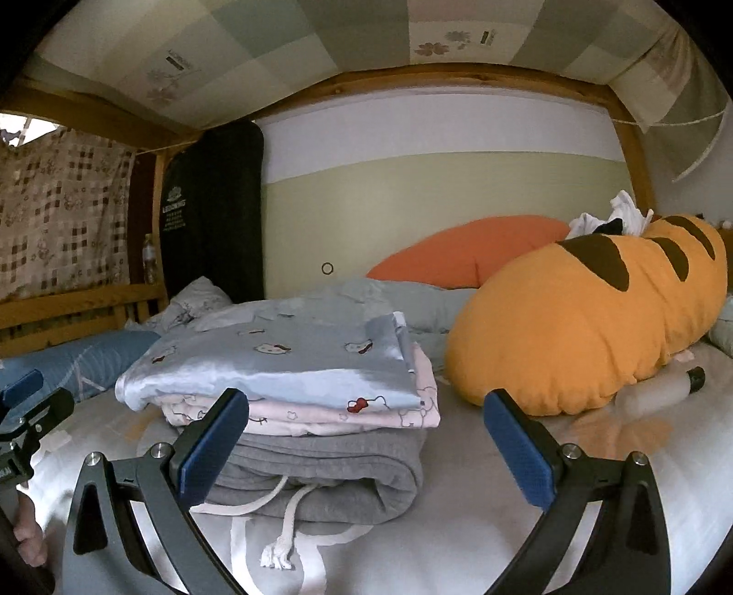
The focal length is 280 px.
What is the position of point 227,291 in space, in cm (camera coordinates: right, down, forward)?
(-49.2, -6.1, 91.3)

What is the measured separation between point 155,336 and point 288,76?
0.87 m

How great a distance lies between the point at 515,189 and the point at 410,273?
515 millimetres

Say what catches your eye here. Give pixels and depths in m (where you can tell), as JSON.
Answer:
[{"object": "orange striped plush pillow", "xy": [582, 330]}, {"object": "coral cushion", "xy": [472, 252], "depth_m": 0.666}]

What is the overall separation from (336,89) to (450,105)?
413 millimetres

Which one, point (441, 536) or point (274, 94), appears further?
point (274, 94)

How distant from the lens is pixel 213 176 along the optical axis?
81.5cm

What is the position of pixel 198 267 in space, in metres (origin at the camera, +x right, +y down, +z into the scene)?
(-0.618, -0.151, 0.896)

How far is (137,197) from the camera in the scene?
80.5 cm

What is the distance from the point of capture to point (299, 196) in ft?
2.86

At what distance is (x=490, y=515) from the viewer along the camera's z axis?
5.44 inches

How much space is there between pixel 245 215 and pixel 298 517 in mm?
900

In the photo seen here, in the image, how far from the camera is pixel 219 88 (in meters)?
0.57

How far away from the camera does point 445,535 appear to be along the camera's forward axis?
131 millimetres

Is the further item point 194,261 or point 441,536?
point 194,261

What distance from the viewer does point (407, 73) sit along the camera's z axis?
0.72m

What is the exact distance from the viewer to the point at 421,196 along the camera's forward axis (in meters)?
0.83
